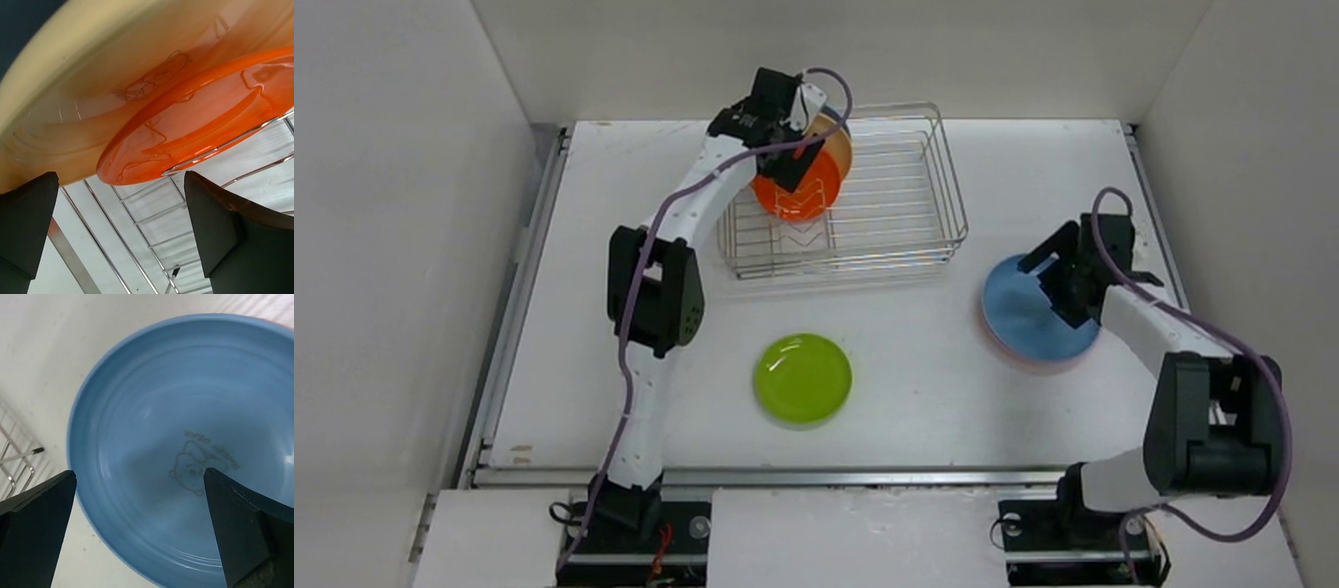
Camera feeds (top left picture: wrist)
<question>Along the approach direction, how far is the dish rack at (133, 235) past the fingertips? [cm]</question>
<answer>Roughly 2.1 centimeters.</answer>
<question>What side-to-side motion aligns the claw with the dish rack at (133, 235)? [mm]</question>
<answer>12 millimeters right, approximately.</answer>
